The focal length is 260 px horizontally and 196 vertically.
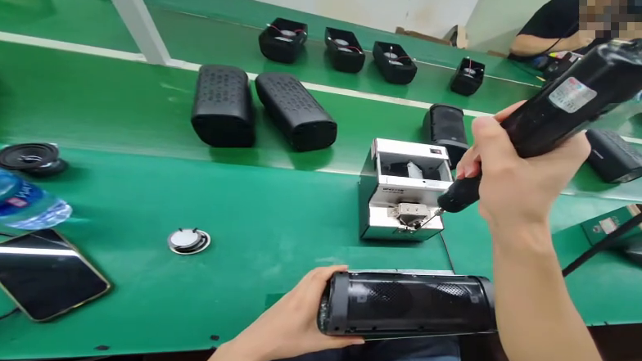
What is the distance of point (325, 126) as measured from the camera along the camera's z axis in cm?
56.2

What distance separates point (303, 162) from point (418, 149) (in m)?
0.288

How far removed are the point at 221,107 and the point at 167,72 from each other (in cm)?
37.4

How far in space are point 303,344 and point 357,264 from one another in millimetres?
168

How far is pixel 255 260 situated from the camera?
0.407 meters

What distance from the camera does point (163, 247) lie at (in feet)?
1.414

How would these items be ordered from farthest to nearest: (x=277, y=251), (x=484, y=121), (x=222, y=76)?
(x=222, y=76) > (x=277, y=251) > (x=484, y=121)

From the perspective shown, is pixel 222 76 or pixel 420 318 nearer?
pixel 420 318

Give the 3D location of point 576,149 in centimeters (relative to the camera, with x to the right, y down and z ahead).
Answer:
(18.1, -3.1, 15.4)

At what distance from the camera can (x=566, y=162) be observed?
0.500 feet

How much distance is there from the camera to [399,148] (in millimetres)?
416

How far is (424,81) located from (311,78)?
0.405m

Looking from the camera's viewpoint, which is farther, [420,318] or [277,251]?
[277,251]

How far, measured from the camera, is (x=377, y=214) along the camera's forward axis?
1.282 ft

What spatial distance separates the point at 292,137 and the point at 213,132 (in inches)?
5.49

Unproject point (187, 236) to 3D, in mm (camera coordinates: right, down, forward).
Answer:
(-188, 113, 415)

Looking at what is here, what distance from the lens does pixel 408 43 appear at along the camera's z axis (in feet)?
3.986

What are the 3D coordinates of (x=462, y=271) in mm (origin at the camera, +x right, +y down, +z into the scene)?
(250, 213, 390)

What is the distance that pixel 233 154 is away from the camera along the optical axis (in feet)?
1.987

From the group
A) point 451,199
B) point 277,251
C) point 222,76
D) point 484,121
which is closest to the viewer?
point 484,121

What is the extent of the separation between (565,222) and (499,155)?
23.15 inches

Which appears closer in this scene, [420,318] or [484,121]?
[484,121]

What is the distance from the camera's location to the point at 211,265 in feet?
1.320
